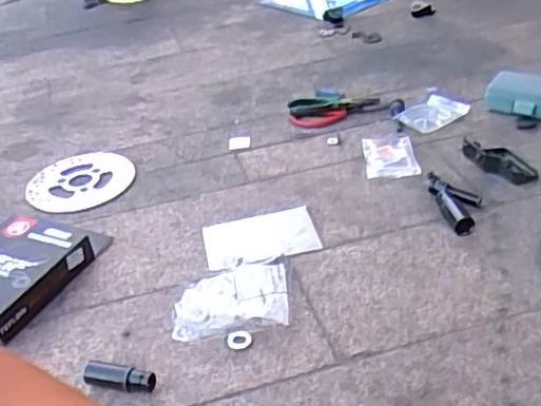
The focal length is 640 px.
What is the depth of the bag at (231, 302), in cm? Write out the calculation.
Edges: (172, 313), (288, 293)
True size ~ 14.3 cm
Size in the image = sqrt((288 - 172)**2 + (313 - 293)**2) = 118 px
Distance = focal length * true size / size in the image = 640 * 14.3 / 118 = 77.6 cm
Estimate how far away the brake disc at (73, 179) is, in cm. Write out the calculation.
Edges: (24, 198), (135, 168)
True size ~ 18.3 cm
Size in the image = sqrt((135 - 24)**2 + (198 - 168)**2) = 115 px
Distance = focal length * true size / size in the image = 640 * 18.3 / 115 = 101.8 cm
